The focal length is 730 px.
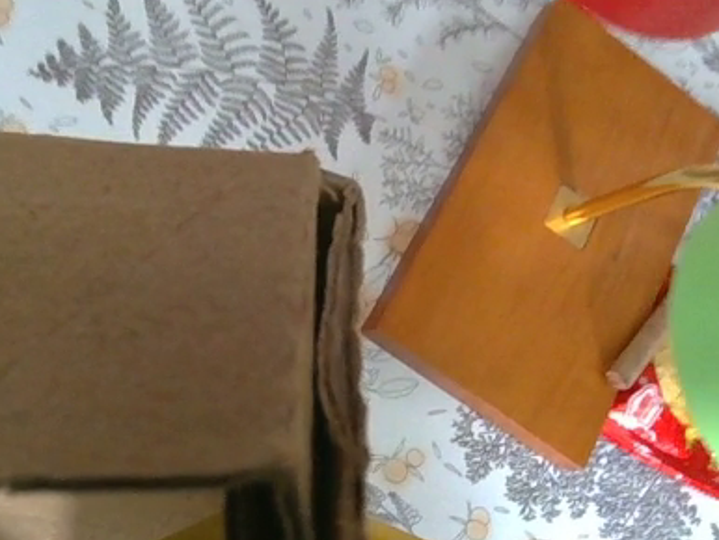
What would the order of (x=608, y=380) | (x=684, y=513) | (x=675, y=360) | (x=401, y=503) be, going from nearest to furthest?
(x=675, y=360) → (x=401, y=503) → (x=608, y=380) → (x=684, y=513)

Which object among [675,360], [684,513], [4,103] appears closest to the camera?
[675,360]

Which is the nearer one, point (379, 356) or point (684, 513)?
point (379, 356)

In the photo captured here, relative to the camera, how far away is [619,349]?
366mm

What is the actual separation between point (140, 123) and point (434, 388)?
180 millimetres

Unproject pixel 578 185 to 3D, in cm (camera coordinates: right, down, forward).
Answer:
(10.7, -4.2, 37.4)

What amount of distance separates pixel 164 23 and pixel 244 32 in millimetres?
38

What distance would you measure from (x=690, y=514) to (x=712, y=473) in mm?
25

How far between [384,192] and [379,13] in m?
0.09

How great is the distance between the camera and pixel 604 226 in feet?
1.23

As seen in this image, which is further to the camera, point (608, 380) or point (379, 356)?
point (608, 380)

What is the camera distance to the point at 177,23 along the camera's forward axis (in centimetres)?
32.7

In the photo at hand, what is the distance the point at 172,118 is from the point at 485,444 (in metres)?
0.21

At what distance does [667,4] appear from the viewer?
0.616ft

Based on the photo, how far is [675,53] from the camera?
443mm

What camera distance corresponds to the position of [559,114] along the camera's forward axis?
1.240 ft

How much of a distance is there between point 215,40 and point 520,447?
0.787ft

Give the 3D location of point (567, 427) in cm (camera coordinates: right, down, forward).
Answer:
(9.4, 7.2, 34.6)

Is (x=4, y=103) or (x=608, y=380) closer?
(x=4, y=103)

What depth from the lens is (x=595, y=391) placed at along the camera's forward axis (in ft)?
1.17

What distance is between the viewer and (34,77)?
0.30 metres

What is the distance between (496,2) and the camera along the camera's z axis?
15.74 inches

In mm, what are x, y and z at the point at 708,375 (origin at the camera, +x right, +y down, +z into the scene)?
(75, 23, 166)
